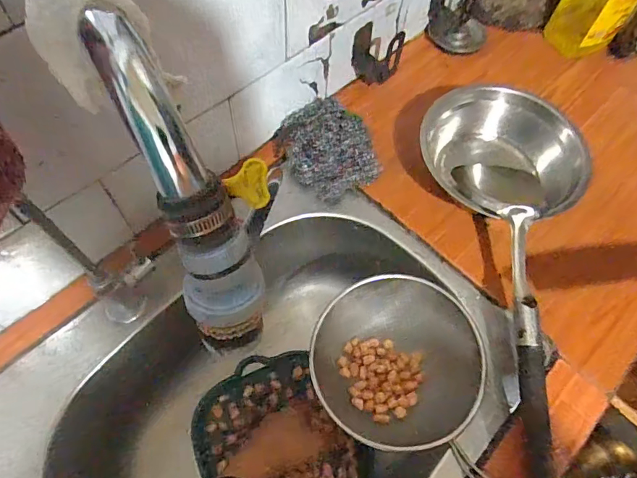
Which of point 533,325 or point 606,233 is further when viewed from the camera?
point 606,233

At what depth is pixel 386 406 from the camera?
1.520 feet

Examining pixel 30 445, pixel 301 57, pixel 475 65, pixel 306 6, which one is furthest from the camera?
pixel 475 65

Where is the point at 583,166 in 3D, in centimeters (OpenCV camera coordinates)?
(30.2, -8.3, 52.0)

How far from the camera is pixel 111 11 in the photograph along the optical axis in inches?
7.68

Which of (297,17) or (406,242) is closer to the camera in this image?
(297,17)

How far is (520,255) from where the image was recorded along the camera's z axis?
464mm

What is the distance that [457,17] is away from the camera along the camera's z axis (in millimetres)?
678

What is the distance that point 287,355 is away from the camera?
1.820 ft

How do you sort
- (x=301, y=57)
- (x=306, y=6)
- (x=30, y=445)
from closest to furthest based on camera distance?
(x=30, y=445) < (x=306, y=6) < (x=301, y=57)

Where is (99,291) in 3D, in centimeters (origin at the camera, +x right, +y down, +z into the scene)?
(-19.8, 4.8, 41.6)

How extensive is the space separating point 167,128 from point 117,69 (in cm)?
3.0

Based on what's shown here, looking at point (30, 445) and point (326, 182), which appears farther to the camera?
point (326, 182)

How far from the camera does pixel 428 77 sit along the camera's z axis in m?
0.662

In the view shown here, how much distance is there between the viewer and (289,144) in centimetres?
56.0

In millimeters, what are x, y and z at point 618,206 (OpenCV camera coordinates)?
(374, -41, 568)

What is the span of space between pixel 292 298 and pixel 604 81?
1.809 feet

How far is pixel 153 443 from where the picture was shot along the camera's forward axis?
547 millimetres

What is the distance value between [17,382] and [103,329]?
86 mm

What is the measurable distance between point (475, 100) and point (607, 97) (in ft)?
0.896

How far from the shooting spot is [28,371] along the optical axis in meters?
0.440

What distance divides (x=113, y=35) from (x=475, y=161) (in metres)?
0.486

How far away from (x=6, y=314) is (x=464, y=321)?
466 mm
